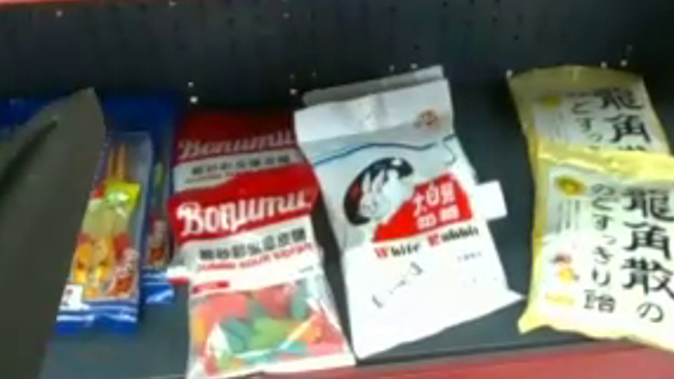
Input: Work out how far the surface at (x=166, y=210) is from the surface at (x=114, y=36). In cm, please.
Output: 16.7 cm
Input: What distance separates the surface at (x=114, y=36) from the camera, in cm?
Output: 69.1 cm
Input: Work out how far the surface at (x=644, y=118) is from the surface at (x=510, y=118). In cm, please.
Output: 12.3 cm
Input: What's the range from the camera to the surface at (x=510, y=118), in cm?
Output: 74.1 cm
Input: Taking 50 cm as the threshold, is the surface at (x=364, y=121) beyond it from the camera? Yes or no?
Output: Yes
Input: What's the camera's distance to the surface at (x=166, y=210), in cm?
Output: 66.8 cm
